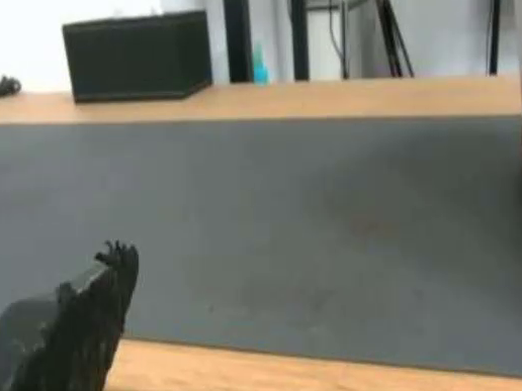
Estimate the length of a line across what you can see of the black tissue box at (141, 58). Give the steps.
True size ≈ 23.1 cm
Endpoints: (68, 65), (210, 52)
Size in the image = √((210 − 68)² + (65 − 52)²) = 143 px
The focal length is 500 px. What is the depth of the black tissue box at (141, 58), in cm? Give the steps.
Distance = focal length × true size / size in the image = 500 × 23.1 / 143 = 80.8 cm
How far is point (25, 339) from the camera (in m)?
0.09
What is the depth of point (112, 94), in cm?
80.4
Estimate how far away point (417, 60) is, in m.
3.00
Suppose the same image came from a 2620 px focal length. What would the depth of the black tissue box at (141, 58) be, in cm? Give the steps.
Distance = focal length × true size / size in the image = 2620 × 23.1 / 143 = 423.2 cm
